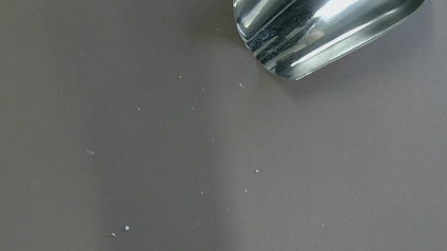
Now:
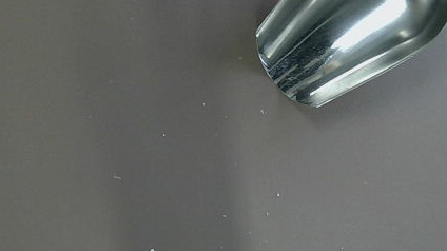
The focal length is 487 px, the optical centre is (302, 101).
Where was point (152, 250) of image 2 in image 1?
[127, 227]
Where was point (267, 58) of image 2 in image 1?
[245, 28]
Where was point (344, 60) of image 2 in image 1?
[326, 31]
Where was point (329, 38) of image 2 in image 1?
[310, 8]
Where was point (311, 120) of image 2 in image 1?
[291, 94]
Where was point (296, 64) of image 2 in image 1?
[276, 36]
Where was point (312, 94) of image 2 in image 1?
[292, 66]
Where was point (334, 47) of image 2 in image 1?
[316, 17]
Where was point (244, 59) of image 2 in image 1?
[221, 30]
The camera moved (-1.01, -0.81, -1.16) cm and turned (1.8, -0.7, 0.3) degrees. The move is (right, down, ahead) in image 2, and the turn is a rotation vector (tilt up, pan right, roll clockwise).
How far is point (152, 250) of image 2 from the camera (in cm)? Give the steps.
In image 1: (127, 227)
Lens distortion: small
Corrected for the turn = (127, 227) rotated by (-1.8, 0.7, -0.3) degrees = (133, 244)
Disparity in x = 133 − 152 = -19 px
Pixels from centre = 133 − 302 = -169 px
Depth = (focal length × move right − pixels from centre × move ahead) ÷ disparity = (487 × (-1.01) − (-169) × (-1.16)) ÷ (-19) = (-491.87 − 196.04) ÷ (-19) = -687.91 ÷ (-19) = 36.2 cm
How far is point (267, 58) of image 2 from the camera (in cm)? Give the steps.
In image 1: (245, 28)
Lens distortion: small
Corrected for the turn = (245, 28) rotated by (-1.8, 0.7, -0.3) degrees = (251, 44)
Disparity in x = 251 − 267 = -16 px
Pixels from centre = 251 − 302 = -51 px
Depth = (focal length × move right − pixels from centre × move ahead) ÷ disparity = (487 × (-1.01) − (-51) × (-1.16)) ÷ (-16) = (-491.87 − 59.16) ÷ (-16) = -551.03 ÷ (-16) = 34.4 cm
